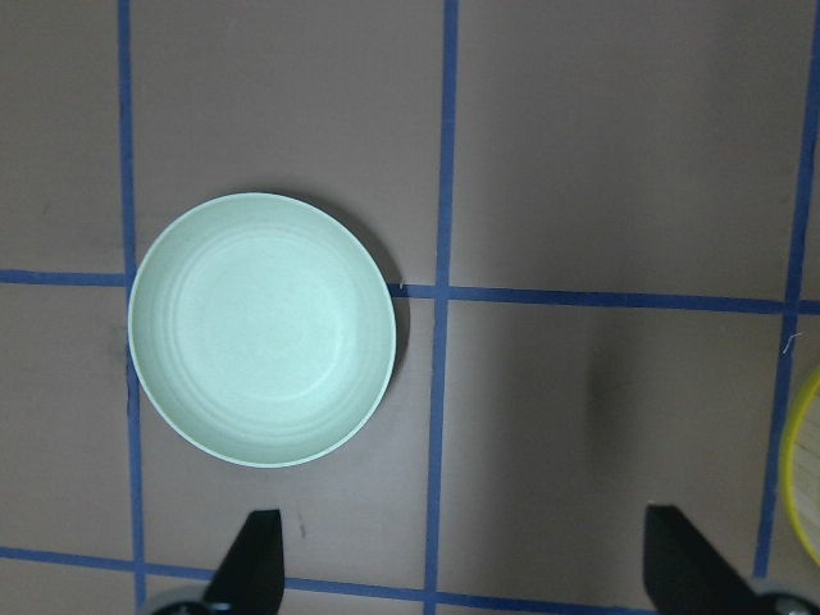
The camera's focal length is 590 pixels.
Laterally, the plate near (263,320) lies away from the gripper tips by 13 centimetres left.
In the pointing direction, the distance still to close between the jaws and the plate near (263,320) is 29 centimetres.
